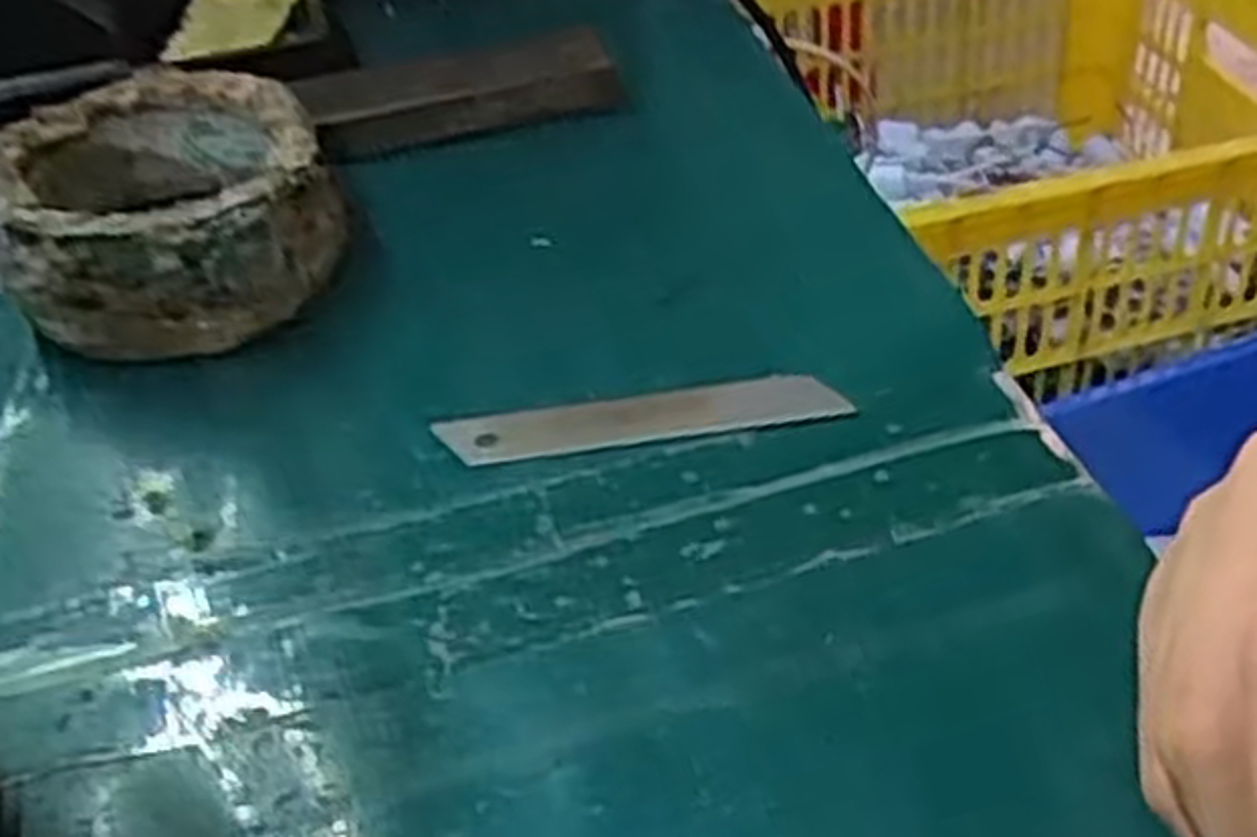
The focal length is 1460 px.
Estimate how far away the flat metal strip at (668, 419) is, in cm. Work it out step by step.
Opposite edges: (445, 446), (840, 392)
Real size: about 9.8 cm
Apparent size = sqrt((840 - 445)^2 + (446 - 392)^2) = 399 px
Depth = focal length * real size / apparent size = 1460 * 9.8 / 399 = 35.9 cm
